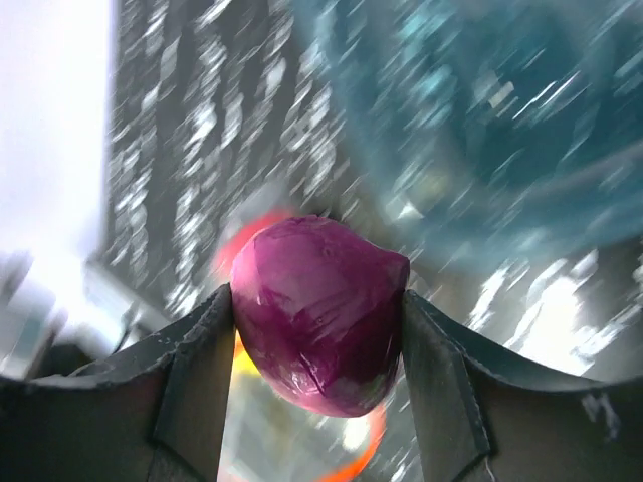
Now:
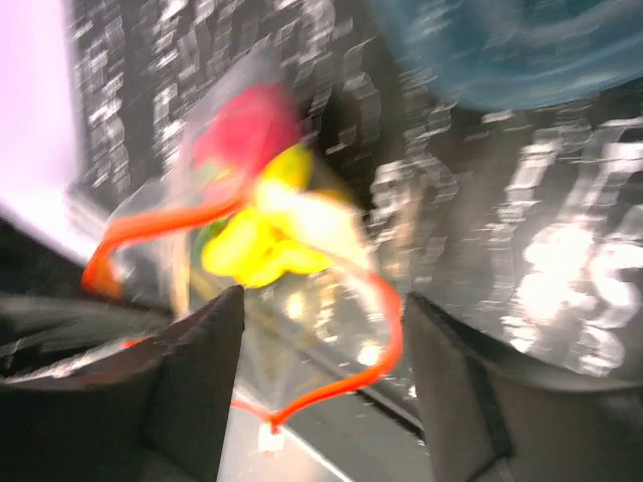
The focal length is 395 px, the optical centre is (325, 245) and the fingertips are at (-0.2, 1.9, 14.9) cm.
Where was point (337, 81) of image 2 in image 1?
[335, 209]
